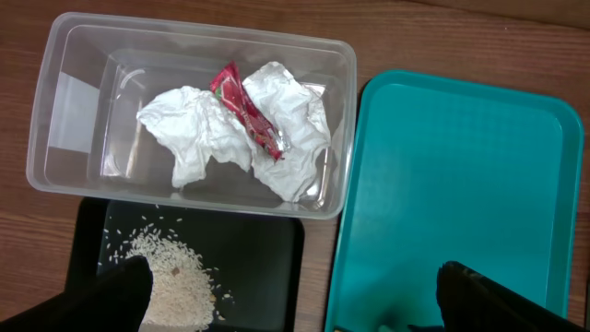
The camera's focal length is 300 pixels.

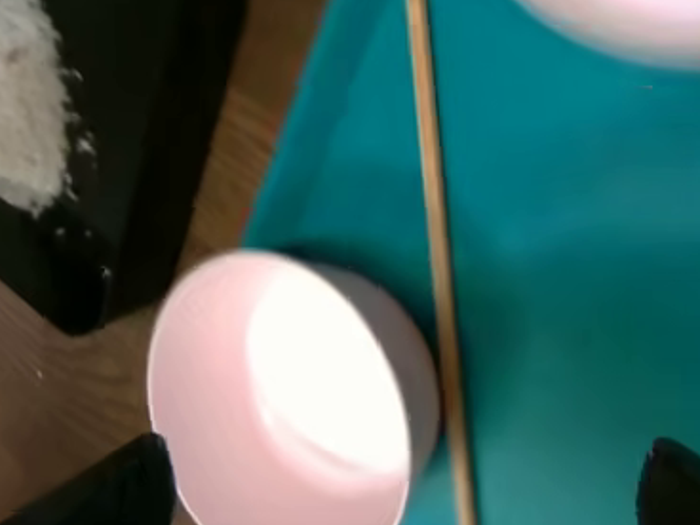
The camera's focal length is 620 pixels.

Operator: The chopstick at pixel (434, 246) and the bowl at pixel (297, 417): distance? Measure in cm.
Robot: About 10.5cm.
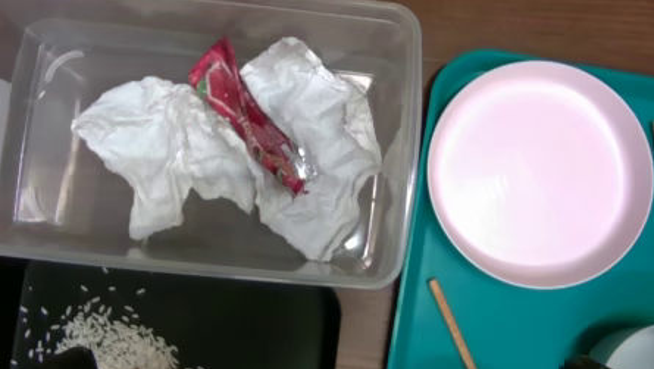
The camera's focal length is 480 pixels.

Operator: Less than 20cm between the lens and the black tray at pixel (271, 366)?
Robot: Nope.
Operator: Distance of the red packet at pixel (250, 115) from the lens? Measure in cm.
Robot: About 36.7cm.
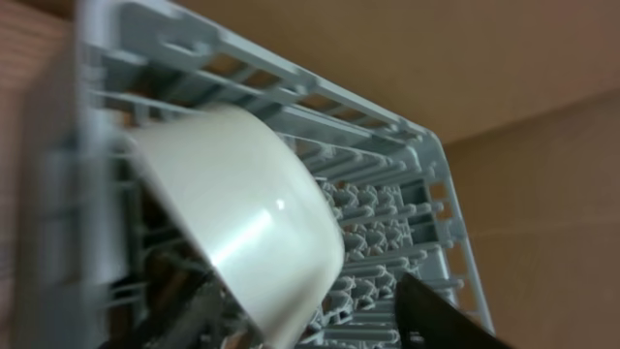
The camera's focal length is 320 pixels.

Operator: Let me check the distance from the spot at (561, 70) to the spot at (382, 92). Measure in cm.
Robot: About 22.7cm.
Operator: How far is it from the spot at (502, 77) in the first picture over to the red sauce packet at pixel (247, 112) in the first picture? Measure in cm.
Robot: About 36.3cm.
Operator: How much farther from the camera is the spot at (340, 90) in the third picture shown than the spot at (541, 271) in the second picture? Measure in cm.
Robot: 17.5cm.
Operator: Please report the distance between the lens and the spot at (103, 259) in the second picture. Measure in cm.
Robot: About 34.3cm.
